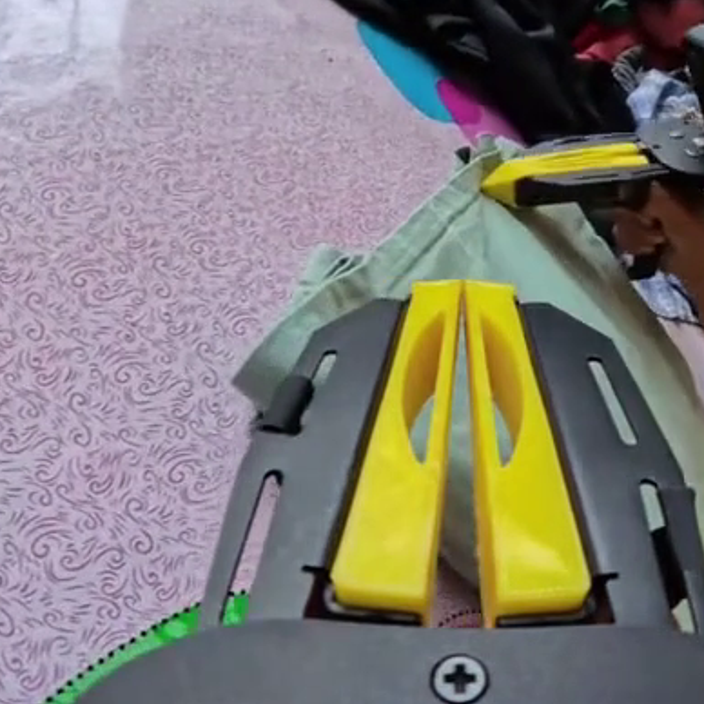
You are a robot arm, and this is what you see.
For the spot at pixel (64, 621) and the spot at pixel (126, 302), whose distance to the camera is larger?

the spot at pixel (126, 302)

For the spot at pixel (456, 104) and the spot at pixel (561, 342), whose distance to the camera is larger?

the spot at pixel (456, 104)

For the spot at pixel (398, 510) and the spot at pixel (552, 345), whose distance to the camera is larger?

the spot at pixel (552, 345)

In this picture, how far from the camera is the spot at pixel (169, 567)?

0.191 meters

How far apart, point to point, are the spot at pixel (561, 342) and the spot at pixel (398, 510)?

0.049 meters

